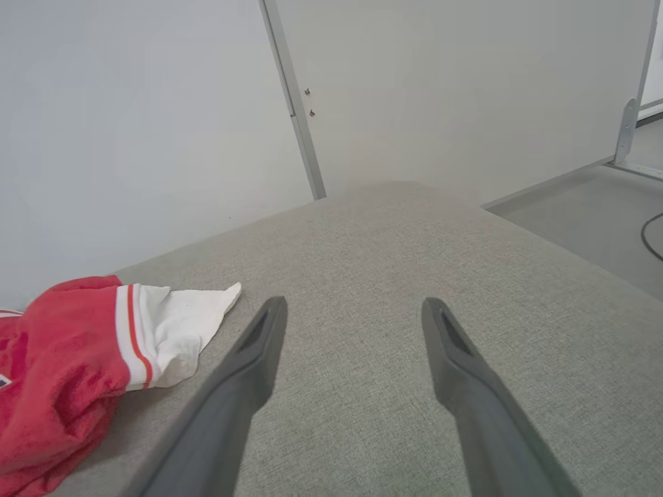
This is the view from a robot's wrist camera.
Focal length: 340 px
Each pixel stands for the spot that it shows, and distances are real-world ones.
| line length pixel (212, 391) to pixel (558, 95) | 971 mm |
| farthest of pixel (63, 466) and pixel (558, 95) | Pixel (558, 95) |
| how much farther pixel (364, 98) is than pixel (359, 217) | 225 mm |
| pixel (19, 246) depth from viewpoint | 538 mm |
| which nearer pixel (64, 467) or pixel (212, 391) | Pixel (212, 391) |
